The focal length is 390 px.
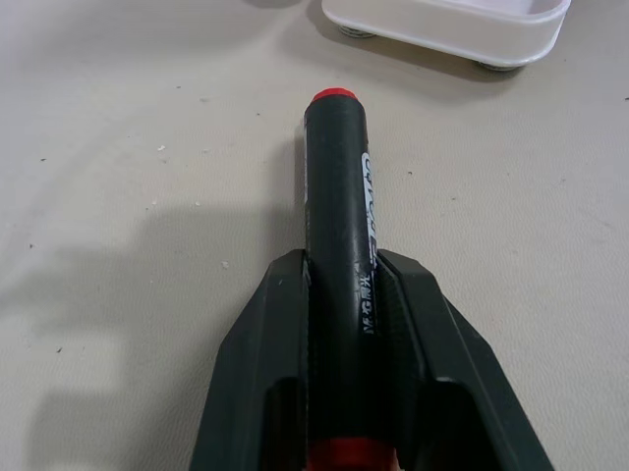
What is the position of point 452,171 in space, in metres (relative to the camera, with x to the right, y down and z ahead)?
(0.045, -0.021, 0.124)

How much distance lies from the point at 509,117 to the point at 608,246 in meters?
0.05

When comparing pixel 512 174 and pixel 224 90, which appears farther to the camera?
pixel 224 90

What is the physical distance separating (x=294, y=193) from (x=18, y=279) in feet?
0.29

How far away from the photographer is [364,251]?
0.09 m

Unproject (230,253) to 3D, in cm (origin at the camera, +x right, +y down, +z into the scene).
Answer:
(-2.4, 0.5, 11.5)

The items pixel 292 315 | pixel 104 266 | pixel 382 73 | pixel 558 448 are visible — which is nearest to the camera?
pixel 292 315

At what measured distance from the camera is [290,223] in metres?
0.12

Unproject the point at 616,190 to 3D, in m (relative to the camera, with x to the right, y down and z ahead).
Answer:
(0.094, -0.014, 0.117)

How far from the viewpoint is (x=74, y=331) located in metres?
0.11

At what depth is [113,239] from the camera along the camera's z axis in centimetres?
12.0

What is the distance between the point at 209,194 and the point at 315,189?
0.04m

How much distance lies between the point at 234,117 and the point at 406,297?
10.2cm

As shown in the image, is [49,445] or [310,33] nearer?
[49,445]

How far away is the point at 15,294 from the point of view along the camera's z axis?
0.367ft

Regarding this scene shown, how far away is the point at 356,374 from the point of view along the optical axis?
75 millimetres

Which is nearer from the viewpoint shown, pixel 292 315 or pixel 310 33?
pixel 292 315

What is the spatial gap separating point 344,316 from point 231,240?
0.05 meters

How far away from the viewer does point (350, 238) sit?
0.296ft

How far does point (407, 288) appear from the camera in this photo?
0.233 ft

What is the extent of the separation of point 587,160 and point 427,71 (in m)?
0.06

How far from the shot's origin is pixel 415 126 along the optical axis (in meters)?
0.13

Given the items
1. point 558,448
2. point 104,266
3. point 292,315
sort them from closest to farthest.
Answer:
1. point 292,315
2. point 558,448
3. point 104,266
